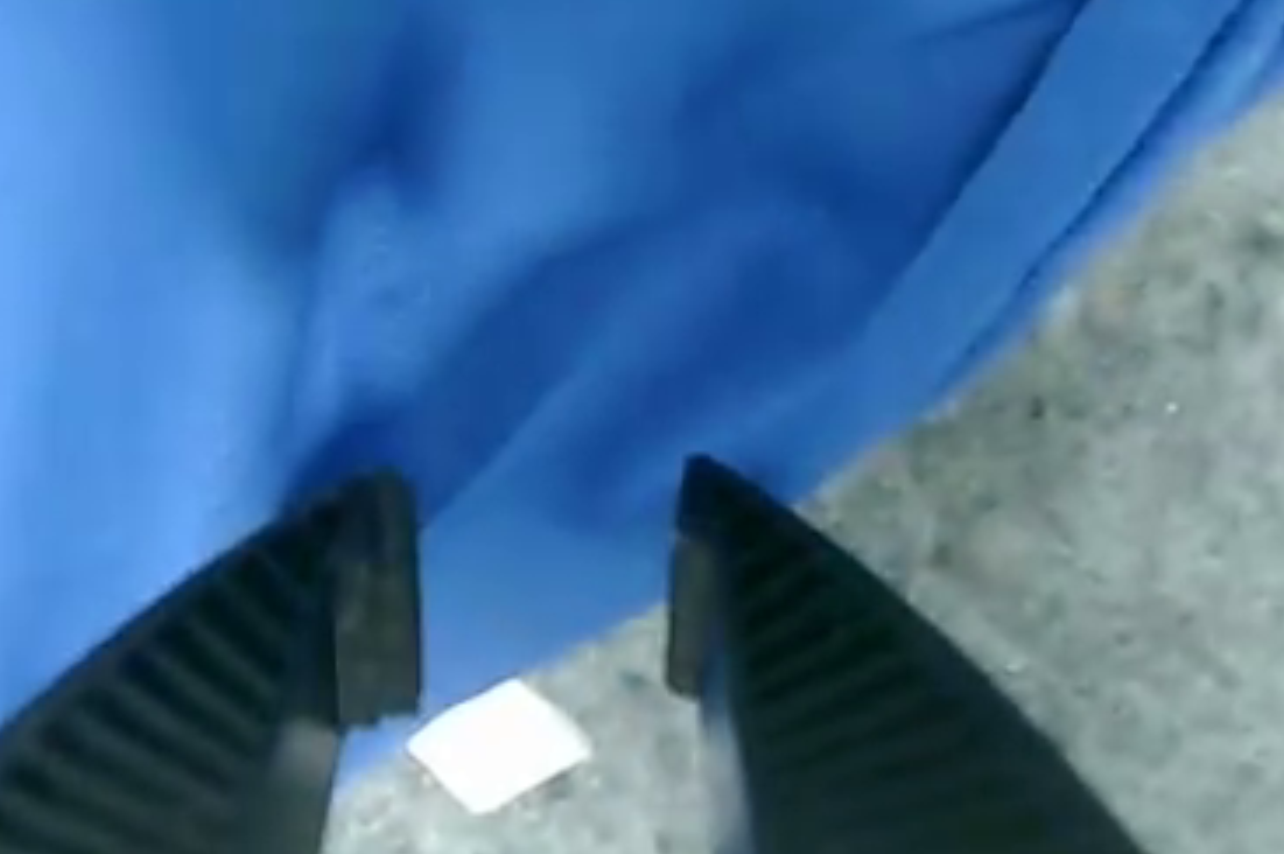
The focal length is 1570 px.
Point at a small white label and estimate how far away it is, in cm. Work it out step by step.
Pixel: (498, 747)
Endpoints: (439, 779), (561, 710)
Apparent size = sqrt((561 - 439)^2 + (779 - 710)^2) = 140 px
True size: about 1.7 cm
Depth = focal length * true size / apparent size = 1570 * 1.7 / 140 = 19.1 cm
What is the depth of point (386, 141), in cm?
14.3
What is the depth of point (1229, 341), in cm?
16.4
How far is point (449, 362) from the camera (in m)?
0.145
